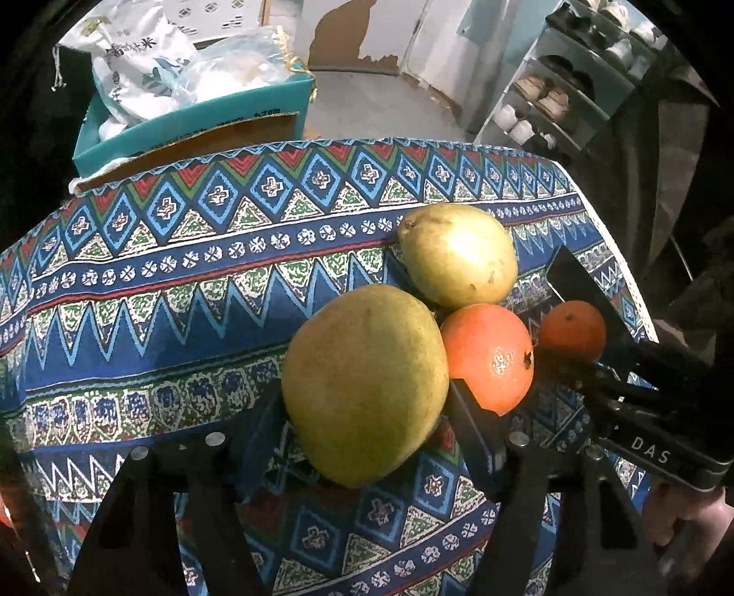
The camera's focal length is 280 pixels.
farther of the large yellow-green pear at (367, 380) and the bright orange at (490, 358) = bright orange
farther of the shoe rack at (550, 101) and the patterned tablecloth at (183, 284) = shoe rack
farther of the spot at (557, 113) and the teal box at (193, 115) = spot at (557, 113)
